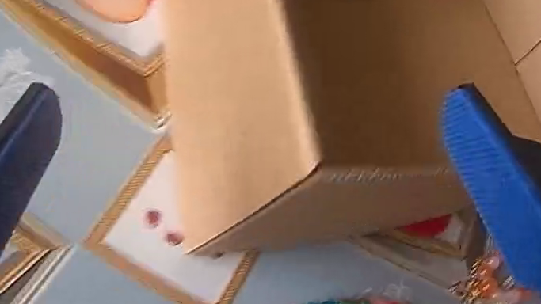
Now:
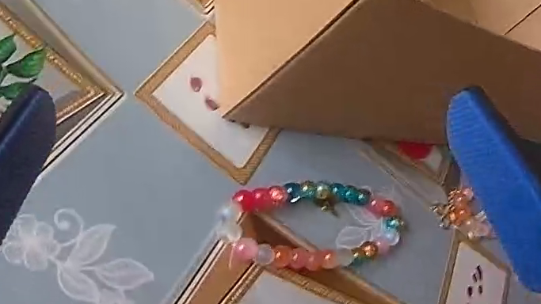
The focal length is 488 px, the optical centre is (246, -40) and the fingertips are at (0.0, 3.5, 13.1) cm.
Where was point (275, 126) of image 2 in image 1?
[252, 249]
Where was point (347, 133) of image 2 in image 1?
[341, 235]
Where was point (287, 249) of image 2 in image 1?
out of view
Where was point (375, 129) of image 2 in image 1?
[376, 221]
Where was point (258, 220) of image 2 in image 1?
out of view
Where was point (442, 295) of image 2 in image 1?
out of view
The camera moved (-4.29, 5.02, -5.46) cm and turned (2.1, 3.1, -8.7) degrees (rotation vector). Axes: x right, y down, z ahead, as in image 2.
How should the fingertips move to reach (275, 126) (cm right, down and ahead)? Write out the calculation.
Match in image 1: (252, 249)
Lens distortion: too large to triangulate
Depth ≈ 24.1 cm
Right of the camera ≈ 1.5 cm
Down from the camera ≈ 8.6 cm
Offset = (right, down, depth) - fingertips = (1.5, 8.6, 24.1) - (0.0, 3.5, 13.1) = (1.5, 5.1, 11.0) cm
Would the fingertips close on that exact spot? no
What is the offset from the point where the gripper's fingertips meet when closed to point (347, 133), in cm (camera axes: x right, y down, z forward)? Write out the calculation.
Match in image 1: (341, 235)
Lens distortion: too large to triangulate
Depth ≈ 25.7 cm
Right of the camera ≈ 5.6 cm
Down from the camera ≈ 9.7 cm
Offset = (right, down, depth) - fingertips = (5.6, 9.7, 25.7) - (0.0, 3.5, 13.1) = (5.6, 6.2, 12.6) cm
Would the fingertips close on that exact spot? no
